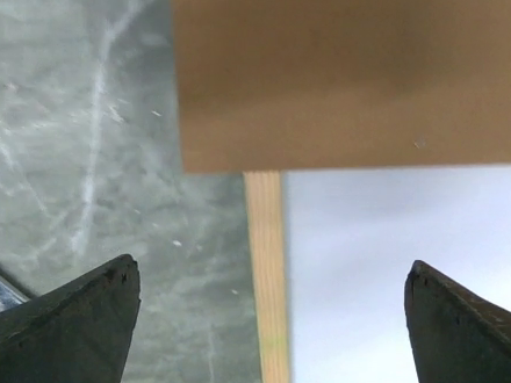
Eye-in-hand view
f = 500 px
Distance from the fingertips to the wooden strip at (x=264, y=189): 0.073 m.
Distance from the fingertips to the brown backing board at (x=387, y=44): 0.098 m.
